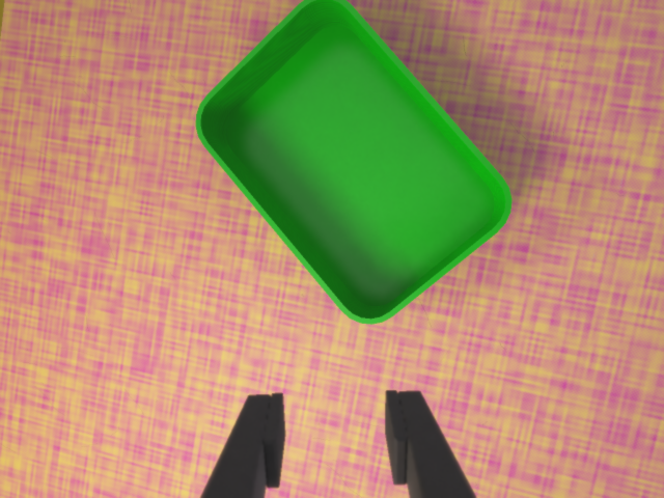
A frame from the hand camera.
Question: Depth reading at the spot at pixel (x=116, y=474)? No need to be exact. Reply in plain English.
Answer: It's roughly 0.43m from the lens.

Question: What's the distance between the tray at (x=352, y=161) and the spot at pixel (x=116, y=474)? No need to be exact. Reply in plain English.
Answer: approx 0.33m

Question: Can you tell how far the tray at (x=352, y=161) is from the camera? No need to be exact. Reply in plain English.
Answer: About 0.37m from the camera.

Question: please estimate depth for the spot at pixel (x=544, y=163)
No need to be exact. Reply in plain English.
Answer: It's roughly 0.35m from the lens.

Question: Out of the spot at pixel (x=122, y=440) and the spot at pixel (x=571, y=343), which is closer in? Reply in plain English.
Answer: The spot at pixel (x=571, y=343) is closer.

Question: In the actual world, the spot at pixel (x=122, y=440) is how far from the spot at pixel (x=571, y=343)? No need to be exact. Reply in plain English.
Answer: Best guess: 0.37m.

Question: Taking depth into account, what's the distance between the spot at pixel (x=544, y=163) and the spot at pixel (x=448, y=415)? No need to be exact. Reply in plain English.
Answer: Just about 0.20m.

